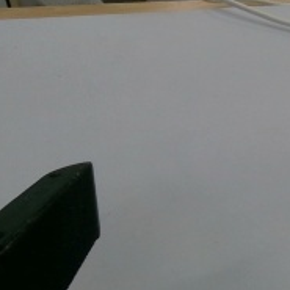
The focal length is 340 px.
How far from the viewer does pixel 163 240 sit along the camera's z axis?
0.186 meters

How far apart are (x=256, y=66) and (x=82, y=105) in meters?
0.177

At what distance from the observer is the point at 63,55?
1.154 feet

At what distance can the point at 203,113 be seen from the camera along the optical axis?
0.277 m

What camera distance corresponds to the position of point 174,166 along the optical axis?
230 mm

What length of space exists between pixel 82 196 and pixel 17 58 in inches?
11.42

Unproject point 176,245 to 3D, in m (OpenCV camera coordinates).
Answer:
(0.017, 0.054, 0.183)

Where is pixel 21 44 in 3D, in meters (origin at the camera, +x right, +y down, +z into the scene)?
(-0.119, -0.099, 0.368)

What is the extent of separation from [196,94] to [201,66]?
53 mm

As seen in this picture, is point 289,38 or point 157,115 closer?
point 157,115

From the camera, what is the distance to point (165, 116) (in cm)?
27.3

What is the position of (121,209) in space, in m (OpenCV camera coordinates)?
(-0.013, 0.038, 0.204)

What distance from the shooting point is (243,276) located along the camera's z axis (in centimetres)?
16.6

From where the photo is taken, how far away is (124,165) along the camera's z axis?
232 mm

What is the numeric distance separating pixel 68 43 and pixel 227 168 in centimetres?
22.9

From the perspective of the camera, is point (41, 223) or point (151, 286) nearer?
point (41, 223)

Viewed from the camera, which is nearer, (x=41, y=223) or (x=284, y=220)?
(x=41, y=223)

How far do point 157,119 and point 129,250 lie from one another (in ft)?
0.381

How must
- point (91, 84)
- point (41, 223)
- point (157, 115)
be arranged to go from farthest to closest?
point (91, 84) > point (157, 115) > point (41, 223)

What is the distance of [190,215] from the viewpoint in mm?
198

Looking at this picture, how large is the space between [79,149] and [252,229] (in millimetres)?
129

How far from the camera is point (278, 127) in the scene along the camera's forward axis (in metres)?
0.260

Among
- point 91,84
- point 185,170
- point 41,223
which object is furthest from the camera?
point 91,84
